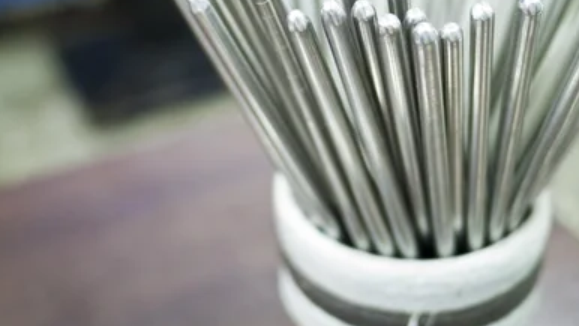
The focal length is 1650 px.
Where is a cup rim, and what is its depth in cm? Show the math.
Pixel: (408, 274)
Opposite edges: (282, 253), (531, 271)
Size in pixels = √((531 − 282)² + (271 − 253)²) = 250 px
True size ≈ 7.2 cm
Depth = focal length × true size / size in pixels = 1650 × 7.2 / 250 = 47.5 cm
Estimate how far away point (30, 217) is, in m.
0.685
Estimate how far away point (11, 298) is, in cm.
64.3
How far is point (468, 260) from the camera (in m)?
0.474
